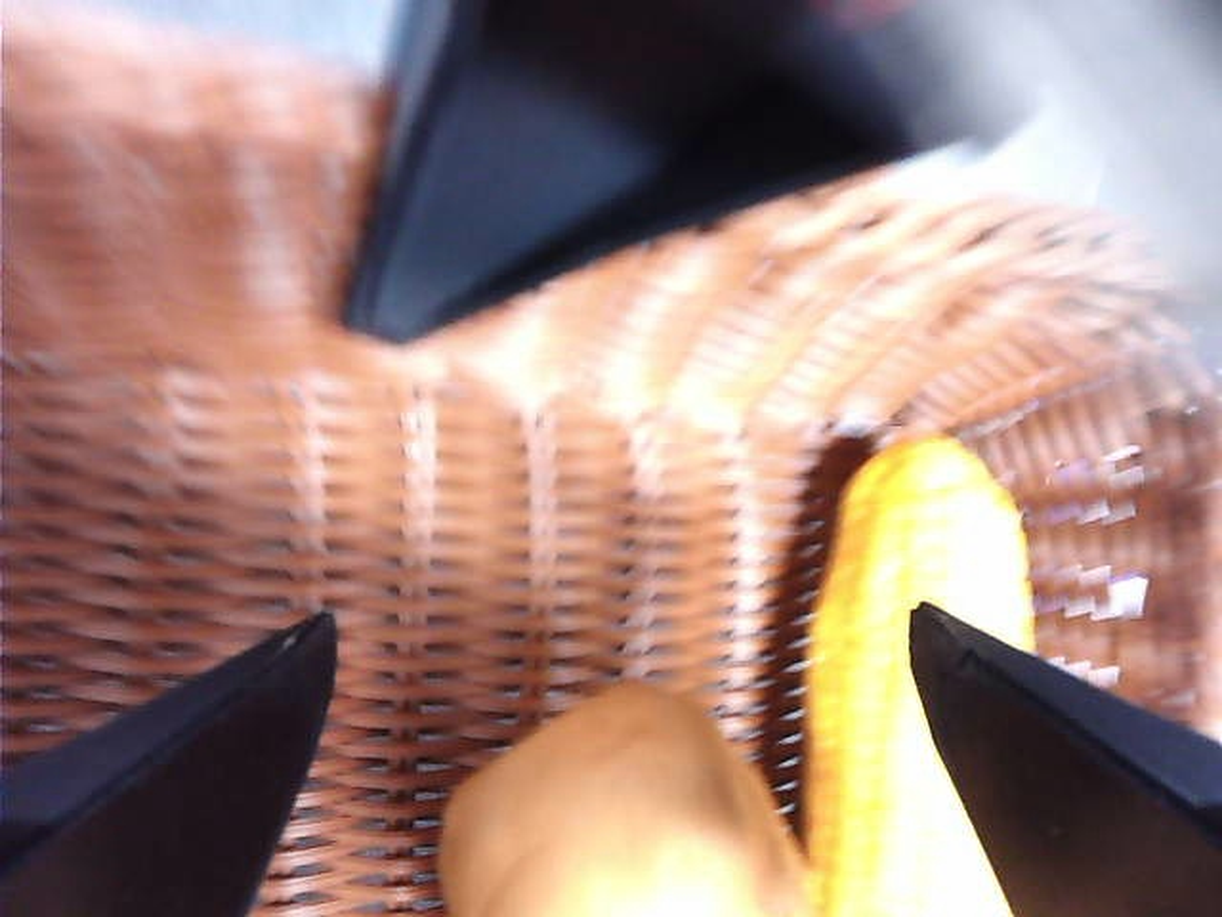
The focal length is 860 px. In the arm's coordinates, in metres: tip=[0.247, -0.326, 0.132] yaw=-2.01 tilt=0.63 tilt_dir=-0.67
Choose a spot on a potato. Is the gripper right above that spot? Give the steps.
Potato: pixel (613, 812)
Spot straight below the gripper: (580, 651)
Offset right in the image ≈ -0.003 m
Offset up in the image ≈ -0.025 m
Image right, in the arm's axes = (cos(yaw), sin(yaw)) = (cos(-2.01), sin(-2.01)) = (-0.425, -0.905)
Image up, in the arm's axes = (-sin(yaw), cos(yaw)) = (0.905, -0.425)
Move = offset right × image right + offset up × image up = -0.003 × (-0.425, -0.905) + (-0.025) × (0.905, -0.425) = (-0.021, 0.013) m
Target = tip + move = (0.247, -0.326) + (-0.021, 0.013) = (0.226, -0.313) m
Distance to move = √((-0.021)² + 0.013²) = 0.025 m
Lined up (within 0.02 m)? 0.025 ≥ 0.02, so no
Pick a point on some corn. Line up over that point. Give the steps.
Corn: pixel (919, 533)
Spot straight below the gripper: (580, 651)
Offset right in the image ≈ 0.078 m
Offset up in the image ≈ 0.027 m
Image right, in the arm's axes = (cos(yaw), sin(yaw)) = (cos(-2.01), sin(-2.01)) = (-0.425, -0.905)
Image up, in the arm's axes = (-sin(yaw), cos(yaw)) = (0.905, -0.425)
Move = offset right × image right + offset up × image up = 0.078 × (-0.425, -0.905) + 0.027 × (0.905, -0.425) = (-0.009, -0.082) m
Target = tip + move = (0.247, -0.326) + (-0.009, -0.082) = (0.238, -0.408) m
Distance to move = √((-0.009)² + (-0.082)²) = 0.082 m
Lined up already (within 0.02 m)? 0.082 ≥ 0.02, so no
